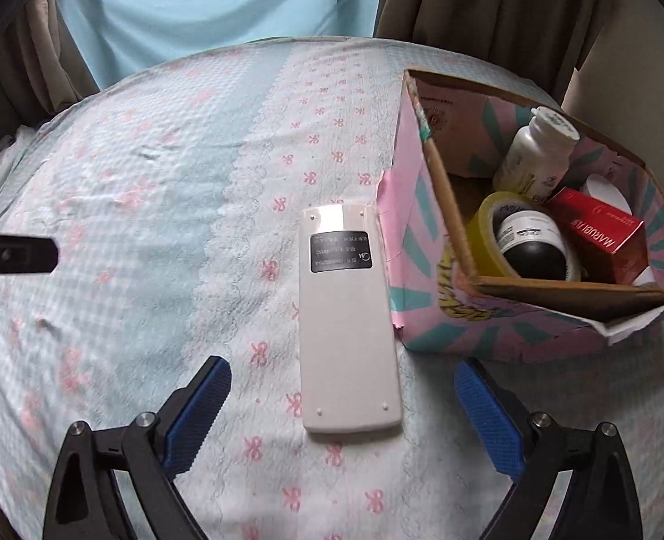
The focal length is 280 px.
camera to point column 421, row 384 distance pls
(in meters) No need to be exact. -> It's roughly 0.15 meters from the lens.
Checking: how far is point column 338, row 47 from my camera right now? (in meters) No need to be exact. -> 0.43 meters from the camera.
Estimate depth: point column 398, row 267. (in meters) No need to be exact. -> Roughly 0.18 meters.
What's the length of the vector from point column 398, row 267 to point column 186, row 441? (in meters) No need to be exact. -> I get 0.15 meters.
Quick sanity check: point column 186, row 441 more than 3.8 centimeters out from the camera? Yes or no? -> Yes
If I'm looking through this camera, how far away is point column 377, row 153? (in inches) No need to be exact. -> Maybe 10 inches.
